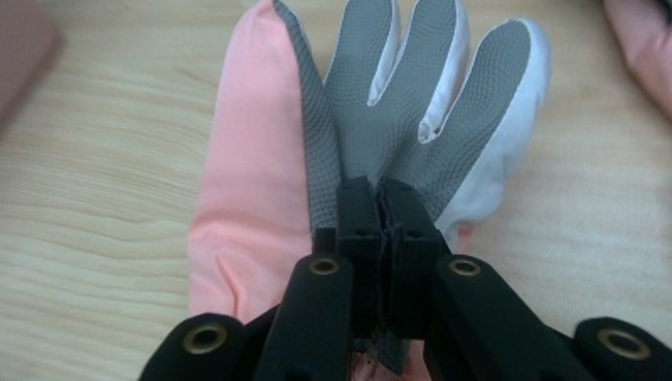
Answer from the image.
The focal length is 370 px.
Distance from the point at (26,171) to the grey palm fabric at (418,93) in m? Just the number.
0.224
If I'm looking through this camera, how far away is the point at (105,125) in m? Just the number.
0.214
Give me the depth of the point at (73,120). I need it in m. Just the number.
0.221
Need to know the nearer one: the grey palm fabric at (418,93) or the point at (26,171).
grey palm fabric at (418,93)
